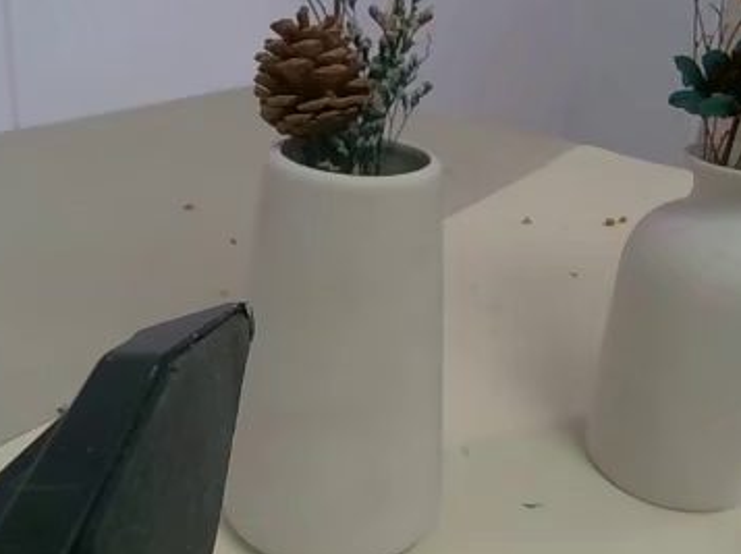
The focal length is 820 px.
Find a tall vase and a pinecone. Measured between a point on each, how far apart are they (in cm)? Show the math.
Tall vase: pixel (337, 440), depth ~ 25.5 cm
Pinecone: pixel (314, 88), depth ~ 24.3 cm
Difference across the image ~ 10.8 cm
Depth difference = 25.5 - 24.3 = 1.2 cm
Total distance = sqrt(difference across the image**2 + depth difference**2) = sqrt(10.8**2 + 1.2**2) = 10.9 cm
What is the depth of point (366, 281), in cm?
23.9
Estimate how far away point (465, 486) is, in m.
0.330
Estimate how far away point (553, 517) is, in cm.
31.8
